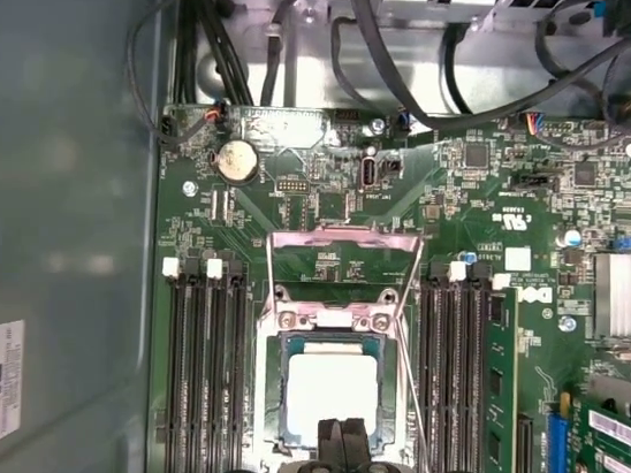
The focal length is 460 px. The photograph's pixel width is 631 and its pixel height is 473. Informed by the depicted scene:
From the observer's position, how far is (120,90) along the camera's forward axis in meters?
0.191

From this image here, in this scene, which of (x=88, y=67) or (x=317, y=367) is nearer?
(x=88, y=67)

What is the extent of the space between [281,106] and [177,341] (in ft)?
0.446

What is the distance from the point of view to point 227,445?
0.221 meters

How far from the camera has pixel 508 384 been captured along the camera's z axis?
0.202 metres

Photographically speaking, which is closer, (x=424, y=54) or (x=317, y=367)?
(x=317, y=367)

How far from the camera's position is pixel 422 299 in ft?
0.755

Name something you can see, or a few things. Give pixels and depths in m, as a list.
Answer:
- cpu (333,389): 0.218 m
- motherboard socket (272,365): 0.225 m

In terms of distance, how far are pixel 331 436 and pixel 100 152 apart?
0.132 meters

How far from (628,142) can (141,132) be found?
250 mm

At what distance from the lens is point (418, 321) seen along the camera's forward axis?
22.9cm

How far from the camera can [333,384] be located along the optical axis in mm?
219

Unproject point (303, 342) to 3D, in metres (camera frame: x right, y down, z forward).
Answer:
(-0.006, 0.052, 0.222)

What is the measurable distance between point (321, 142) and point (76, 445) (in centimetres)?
17.1

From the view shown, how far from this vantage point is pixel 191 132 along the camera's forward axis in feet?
0.723

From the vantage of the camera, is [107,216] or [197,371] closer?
[107,216]

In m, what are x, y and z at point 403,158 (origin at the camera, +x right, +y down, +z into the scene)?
(0.046, -0.040, 0.238)

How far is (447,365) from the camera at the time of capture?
22.7 cm
